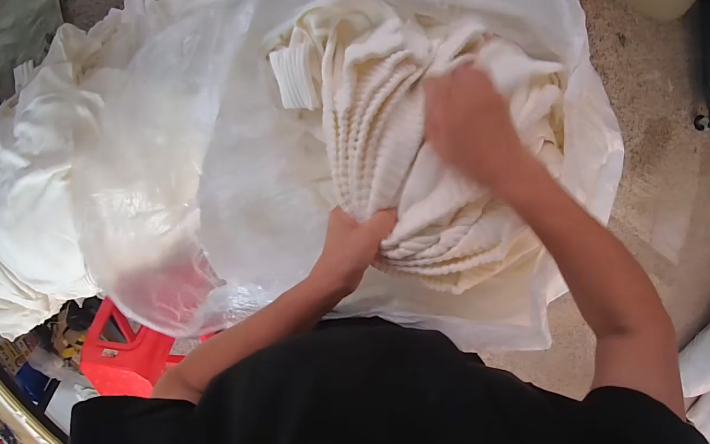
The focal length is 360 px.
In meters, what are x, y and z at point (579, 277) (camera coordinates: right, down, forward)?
(0.189, 0.051, 0.263)

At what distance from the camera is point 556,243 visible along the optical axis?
271 millimetres

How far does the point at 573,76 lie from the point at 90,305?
5.436 feet

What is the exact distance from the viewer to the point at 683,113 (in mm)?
880

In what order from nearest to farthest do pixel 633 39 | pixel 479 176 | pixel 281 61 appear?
pixel 479 176
pixel 281 61
pixel 633 39

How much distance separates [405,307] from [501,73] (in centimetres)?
33.2

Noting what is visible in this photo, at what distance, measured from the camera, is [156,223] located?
406 mm

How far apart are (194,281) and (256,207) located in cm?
13.5

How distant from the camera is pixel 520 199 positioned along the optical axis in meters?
0.28

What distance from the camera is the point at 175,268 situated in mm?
449

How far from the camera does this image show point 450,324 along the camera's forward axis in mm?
463

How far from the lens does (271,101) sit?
42.8cm

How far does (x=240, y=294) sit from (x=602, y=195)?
523 mm

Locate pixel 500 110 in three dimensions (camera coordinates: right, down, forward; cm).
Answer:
(12.4, -9.5, 28.0)

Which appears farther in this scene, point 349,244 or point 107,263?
point 107,263

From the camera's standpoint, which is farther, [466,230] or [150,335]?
[150,335]

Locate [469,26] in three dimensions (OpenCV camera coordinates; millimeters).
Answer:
(130, -226, 360)

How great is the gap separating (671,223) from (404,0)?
58.35 inches

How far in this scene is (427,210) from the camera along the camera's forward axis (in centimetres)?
34.0

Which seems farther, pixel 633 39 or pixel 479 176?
pixel 633 39

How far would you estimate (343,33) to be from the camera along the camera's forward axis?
0.39 metres

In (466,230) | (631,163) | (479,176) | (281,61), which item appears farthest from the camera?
(631,163)

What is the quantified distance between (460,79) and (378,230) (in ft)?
0.54
